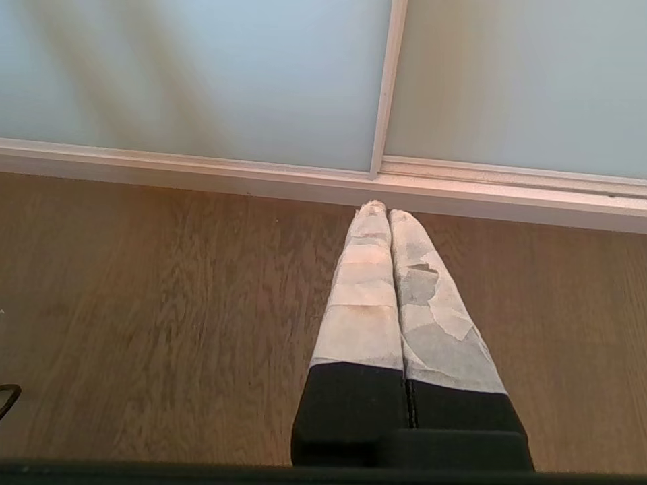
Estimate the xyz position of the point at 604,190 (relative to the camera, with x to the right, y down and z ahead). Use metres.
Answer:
(0.482, -0.088, 0.716)

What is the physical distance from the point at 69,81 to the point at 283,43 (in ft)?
1.131

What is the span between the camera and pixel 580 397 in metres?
0.675

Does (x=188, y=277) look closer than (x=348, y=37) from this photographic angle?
No

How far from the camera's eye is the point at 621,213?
0.750 metres

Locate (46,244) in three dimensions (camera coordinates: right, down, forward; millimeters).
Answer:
(-498, 3, 805)

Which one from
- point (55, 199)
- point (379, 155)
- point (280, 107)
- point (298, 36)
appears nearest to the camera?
point (298, 36)

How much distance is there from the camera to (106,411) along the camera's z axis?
2.230 ft

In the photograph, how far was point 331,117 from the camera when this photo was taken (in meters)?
0.665

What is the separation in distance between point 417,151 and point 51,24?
20.79 inches

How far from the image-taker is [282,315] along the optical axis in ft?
2.429

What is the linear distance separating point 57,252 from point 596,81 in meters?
0.890

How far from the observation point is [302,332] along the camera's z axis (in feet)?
2.389

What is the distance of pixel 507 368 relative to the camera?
69.4cm

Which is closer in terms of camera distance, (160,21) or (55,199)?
(160,21)

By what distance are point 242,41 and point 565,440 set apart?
74.3 centimetres

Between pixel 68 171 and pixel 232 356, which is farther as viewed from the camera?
pixel 68 171

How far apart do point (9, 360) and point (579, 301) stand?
95.9 cm

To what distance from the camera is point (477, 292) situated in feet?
2.459

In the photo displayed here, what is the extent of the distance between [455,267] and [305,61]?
433 millimetres

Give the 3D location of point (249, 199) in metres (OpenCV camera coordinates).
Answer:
(-0.141, -0.083, 0.841)

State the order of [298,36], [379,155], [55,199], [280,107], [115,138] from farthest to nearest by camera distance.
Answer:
[55,199], [115,138], [379,155], [280,107], [298,36]

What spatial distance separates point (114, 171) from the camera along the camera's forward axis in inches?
32.94
